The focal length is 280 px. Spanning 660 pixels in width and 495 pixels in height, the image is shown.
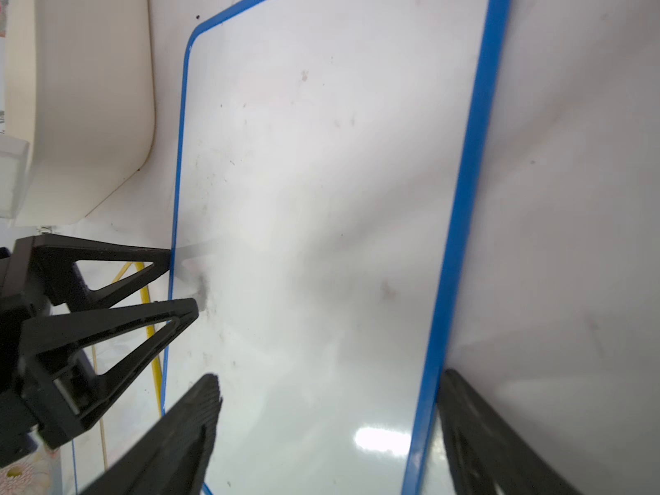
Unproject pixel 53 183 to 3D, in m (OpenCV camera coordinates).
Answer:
(-0.236, -0.051, 0.232)

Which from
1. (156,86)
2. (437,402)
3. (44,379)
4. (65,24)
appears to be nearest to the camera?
(437,402)

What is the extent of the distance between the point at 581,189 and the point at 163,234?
10.61 inches

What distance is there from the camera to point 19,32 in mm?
371

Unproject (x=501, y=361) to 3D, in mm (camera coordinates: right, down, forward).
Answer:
(56, 35, 92)

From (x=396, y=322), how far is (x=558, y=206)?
0.065m

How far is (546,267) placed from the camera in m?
0.084

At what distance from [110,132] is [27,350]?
16.8 cm

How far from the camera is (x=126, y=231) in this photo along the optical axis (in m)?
0.298

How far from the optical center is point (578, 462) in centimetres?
8.2

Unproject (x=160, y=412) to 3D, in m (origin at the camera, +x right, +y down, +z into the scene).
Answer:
(-0.154, 0.140, 0.255)

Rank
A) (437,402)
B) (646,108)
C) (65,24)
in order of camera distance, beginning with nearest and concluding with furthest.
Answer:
1. (646,108)
2. (437,402)
3. (65,24)

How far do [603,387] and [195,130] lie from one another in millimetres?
243

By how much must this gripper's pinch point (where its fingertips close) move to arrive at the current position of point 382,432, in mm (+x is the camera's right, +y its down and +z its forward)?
(22, 25, 22)

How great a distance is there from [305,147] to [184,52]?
0.161 m

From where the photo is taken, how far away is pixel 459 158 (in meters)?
0.095

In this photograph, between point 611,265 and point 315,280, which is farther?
point 315,280

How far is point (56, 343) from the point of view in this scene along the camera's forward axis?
13.0cm

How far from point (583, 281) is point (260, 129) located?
152 mm

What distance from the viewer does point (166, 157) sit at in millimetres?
233

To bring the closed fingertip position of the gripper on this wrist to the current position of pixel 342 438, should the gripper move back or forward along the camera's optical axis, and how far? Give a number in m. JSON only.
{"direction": "forward", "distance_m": 0.034}

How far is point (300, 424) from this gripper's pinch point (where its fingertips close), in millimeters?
64

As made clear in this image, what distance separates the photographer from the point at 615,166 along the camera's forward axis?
7.3 cm

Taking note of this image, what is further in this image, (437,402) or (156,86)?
(156,86)

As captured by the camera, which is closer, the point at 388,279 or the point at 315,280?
the point at 388,279

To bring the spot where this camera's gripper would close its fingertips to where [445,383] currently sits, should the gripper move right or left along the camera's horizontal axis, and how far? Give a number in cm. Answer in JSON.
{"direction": "right", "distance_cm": 3.7}

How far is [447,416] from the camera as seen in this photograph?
8.8cm
